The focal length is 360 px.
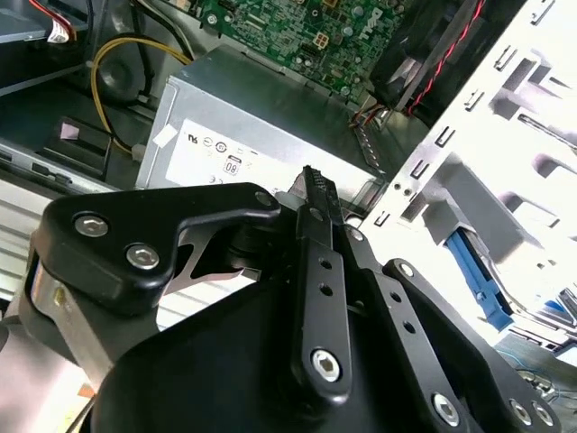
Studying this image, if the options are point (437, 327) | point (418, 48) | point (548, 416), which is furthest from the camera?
point (418, 48)

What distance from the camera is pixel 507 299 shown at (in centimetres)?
28.9

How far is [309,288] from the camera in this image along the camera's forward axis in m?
0.081

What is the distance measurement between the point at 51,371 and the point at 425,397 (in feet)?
1.550

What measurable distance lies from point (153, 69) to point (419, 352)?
0.343m

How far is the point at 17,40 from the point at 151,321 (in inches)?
10.24

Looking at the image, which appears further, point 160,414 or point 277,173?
point 277,173

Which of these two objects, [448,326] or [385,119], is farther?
[385,119]

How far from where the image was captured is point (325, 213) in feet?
0.423

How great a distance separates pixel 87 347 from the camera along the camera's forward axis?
6.9 cm

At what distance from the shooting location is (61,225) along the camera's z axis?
72mm

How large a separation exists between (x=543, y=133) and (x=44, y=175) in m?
0.429

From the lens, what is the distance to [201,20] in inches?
11.88

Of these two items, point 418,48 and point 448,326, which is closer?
point 448,326

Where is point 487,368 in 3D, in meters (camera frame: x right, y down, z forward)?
(0.047, 0.036, 0.083)

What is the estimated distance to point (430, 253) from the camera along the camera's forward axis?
17.47 inches

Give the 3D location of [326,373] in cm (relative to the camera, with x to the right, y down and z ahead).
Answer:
(0.7, 2.8, 6.2)

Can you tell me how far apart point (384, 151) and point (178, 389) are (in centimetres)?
24.3

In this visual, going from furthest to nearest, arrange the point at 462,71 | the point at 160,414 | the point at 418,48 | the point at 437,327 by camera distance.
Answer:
1. the point at 418,48
2. the point at 462,71
3. the point at 437,327
4. the point at 160,414

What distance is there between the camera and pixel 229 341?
0.068m

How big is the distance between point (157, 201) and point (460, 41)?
0.163 meters

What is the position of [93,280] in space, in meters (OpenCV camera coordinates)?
(-0.038, 0.013, 0.069)

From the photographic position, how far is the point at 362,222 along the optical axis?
221 mm
